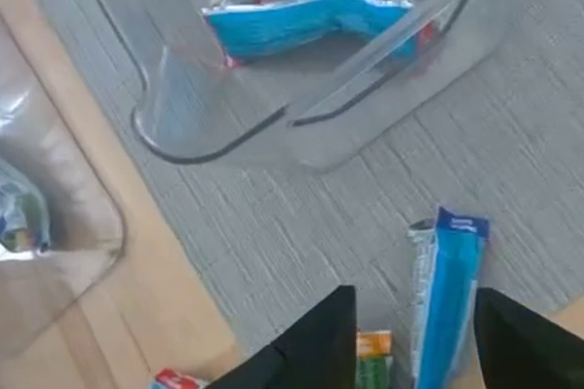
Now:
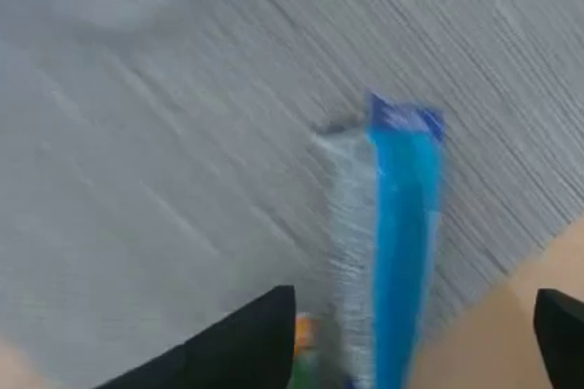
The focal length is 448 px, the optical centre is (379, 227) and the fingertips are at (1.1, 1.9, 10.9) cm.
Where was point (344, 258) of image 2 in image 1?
[417, 300]
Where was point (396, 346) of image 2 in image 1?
[442, 356]
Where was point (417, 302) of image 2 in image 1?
[457, 334]
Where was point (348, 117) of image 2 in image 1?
[429, 219]
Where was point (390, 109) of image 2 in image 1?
[451, 215]
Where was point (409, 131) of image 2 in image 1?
[460, 228]
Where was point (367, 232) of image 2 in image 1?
[427, 283]
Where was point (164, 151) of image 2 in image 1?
[330, 230]
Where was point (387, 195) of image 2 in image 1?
[440, 263]
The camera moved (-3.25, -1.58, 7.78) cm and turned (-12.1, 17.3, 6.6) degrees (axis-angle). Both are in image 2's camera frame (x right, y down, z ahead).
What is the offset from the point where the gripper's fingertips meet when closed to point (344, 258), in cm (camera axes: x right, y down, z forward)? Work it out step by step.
Match in image 1: (417, 300)
Lens distortion: small
With the camera's turn undone = (417, 300) rotated by (12.1, -17.3, -6.6) degrees = (283, 208)
Disparity in x = 283 - 344 = -61 px
Pixels from centre = 283 - 379 = -96 px
Depth = (focal length * move right - pixels from centre * move ahead) / disparity = (448 * (-3.25) - (-96) * 7.78) / (-61) = (-1456 - (-746.88)) / (-61) = -709.12 / (-61) = 11.6 cm
Right of the camera = (x - centre x) * depth / focal length = (344 - 379) * 11.6 / 448 = -0.9 cm
Down from the camera = (y - centre y) * depth / focal length = (258 - 227) * 11.6 / 448 = 0.8 cm
From the fingertips = (right, down, depth) - fingertips = (-0.9, 0.8, 11.6) - (1.1, 1.9, 10.9) = (-2.0, -1.1, 0.7) cm
Between the fingers? maybe
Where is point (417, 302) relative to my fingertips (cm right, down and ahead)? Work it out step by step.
Match in image 1: (457, 334)
Lens distortion: small
With the camera's turn undone = (457, 334) rotated by (12.1, -17.3, -6.6) degrees = (326, 235)
Disparity in x = 326 - 417 = -91 px
Pixels from centre = 326 - 379 = -53 px
Depth = (focal length * move right - pixels from centre * move ahead) / disparity = (448 * (-3.25) - (-53) * 7.78) / (-91) = (-1456 - (-412.34)) / (-91) = -1043.66 / (-91) = 11.5 cm
Right of the camera = (x - centre x) * depth / focal length = (417 - 379) * 11.5 / 448 = 1.0 cm
Down from the camera = (y - centre y) * depth / focal length = (302 - 227) * 11.5 / 448 = 1.9 cm
From the fingertips = (right, down, depth) - fingertips = (1.0, 1.9, 11.5) - (1.1, 1.9, 10.9) = (-0.1, 0.0, 0.6) cm
Between the fingers? maybe
